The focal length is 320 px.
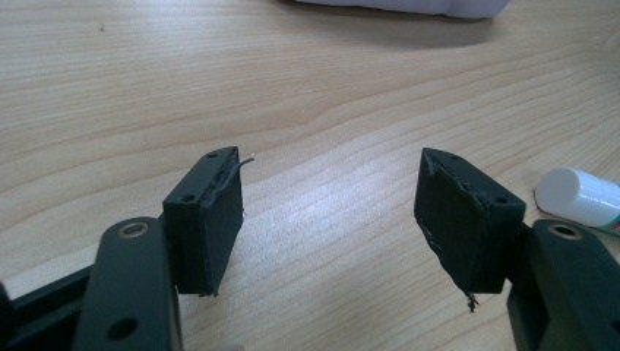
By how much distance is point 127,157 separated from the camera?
0.422 feet

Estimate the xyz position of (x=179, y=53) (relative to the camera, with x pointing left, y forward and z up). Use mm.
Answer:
(69, 165, 64)

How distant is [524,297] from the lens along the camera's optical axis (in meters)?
0.07

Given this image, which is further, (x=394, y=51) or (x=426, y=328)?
(x=394, y=51)

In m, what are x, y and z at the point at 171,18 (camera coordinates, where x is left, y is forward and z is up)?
(0.078, 0.178, 0.089)

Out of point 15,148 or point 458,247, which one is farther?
point 15,148

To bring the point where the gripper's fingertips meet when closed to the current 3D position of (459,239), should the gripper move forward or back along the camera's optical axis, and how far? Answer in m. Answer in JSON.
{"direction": "back", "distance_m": 0.026}

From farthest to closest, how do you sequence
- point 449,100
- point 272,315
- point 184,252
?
point 449,100
point 272,315
point 184,252

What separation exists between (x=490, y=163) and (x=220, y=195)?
164mm

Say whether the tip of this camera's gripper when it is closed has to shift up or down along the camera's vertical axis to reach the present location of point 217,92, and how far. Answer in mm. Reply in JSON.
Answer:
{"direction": "up", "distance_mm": 37}

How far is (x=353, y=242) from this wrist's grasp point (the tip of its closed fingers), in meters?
0.04

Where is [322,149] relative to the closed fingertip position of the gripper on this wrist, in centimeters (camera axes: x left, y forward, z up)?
(-0.1, 4.9, 0.8)

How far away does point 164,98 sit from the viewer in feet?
0.49

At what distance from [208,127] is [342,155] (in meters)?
0.07

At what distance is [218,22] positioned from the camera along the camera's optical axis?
186 millimetres

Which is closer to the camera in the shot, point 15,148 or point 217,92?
point 15,148

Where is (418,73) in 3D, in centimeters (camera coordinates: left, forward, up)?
(-7.2, 21.1, 6.8)

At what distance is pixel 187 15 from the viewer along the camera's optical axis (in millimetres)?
183

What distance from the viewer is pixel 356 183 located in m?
0.15

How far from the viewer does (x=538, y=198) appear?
0.18 metres

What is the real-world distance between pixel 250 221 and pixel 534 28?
1.099 feet

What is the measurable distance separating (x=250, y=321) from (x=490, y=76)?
233 mm

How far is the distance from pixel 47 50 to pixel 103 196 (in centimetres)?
8.3

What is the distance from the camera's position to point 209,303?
10.9 centimetres

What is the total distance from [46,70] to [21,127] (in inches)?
1.27

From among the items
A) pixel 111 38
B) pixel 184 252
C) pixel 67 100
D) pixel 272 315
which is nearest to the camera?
pixel 184 252

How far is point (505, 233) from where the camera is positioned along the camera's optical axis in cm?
7.3
